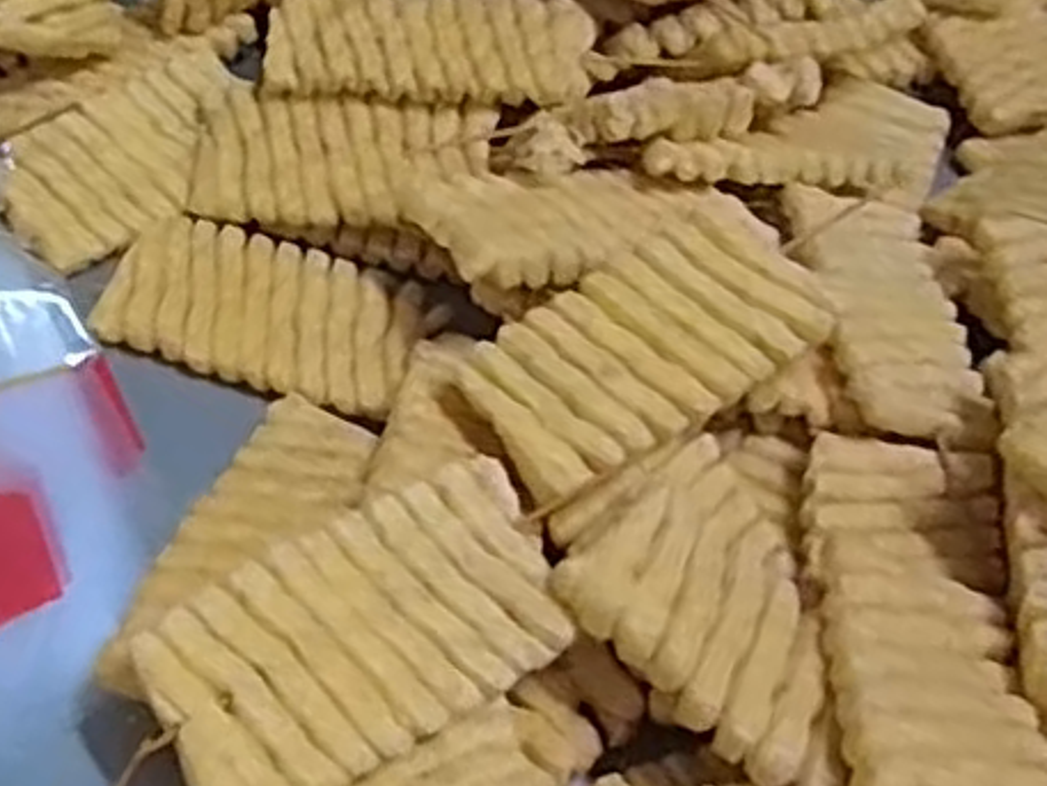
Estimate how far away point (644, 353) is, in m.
0.529
